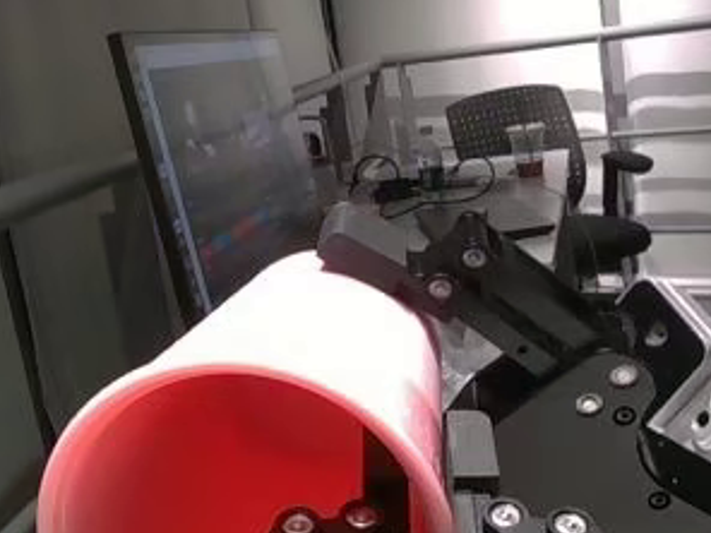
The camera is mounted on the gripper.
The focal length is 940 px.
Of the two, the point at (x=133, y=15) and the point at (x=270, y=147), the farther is the point at (x=133, y=15).
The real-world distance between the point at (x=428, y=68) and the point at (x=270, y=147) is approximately 6.7 feet.
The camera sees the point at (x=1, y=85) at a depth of 4.7 feet.
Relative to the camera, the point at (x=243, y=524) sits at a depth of 0.6 feet.
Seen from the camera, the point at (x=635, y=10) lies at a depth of 10.1 feet.
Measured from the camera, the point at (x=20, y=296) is 4.7 feet away.
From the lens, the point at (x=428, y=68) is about 11.0 feet away.
